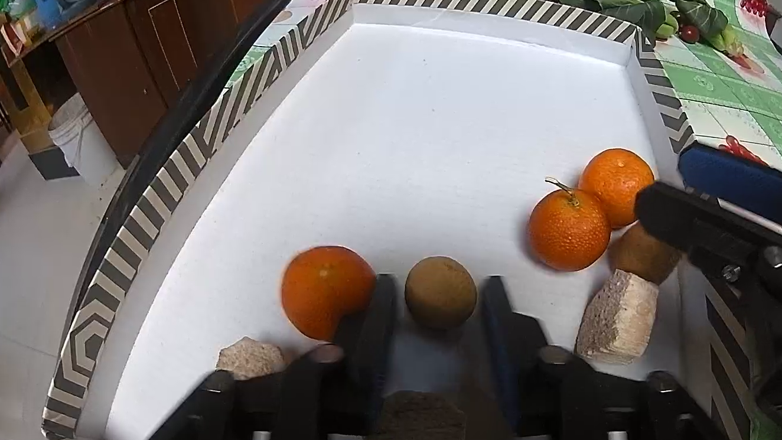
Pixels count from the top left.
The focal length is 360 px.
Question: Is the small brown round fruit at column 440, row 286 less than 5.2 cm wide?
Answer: yes

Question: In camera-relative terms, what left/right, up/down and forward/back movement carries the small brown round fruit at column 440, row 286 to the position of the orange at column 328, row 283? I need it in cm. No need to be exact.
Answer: left by 3, up by 0, back by 1

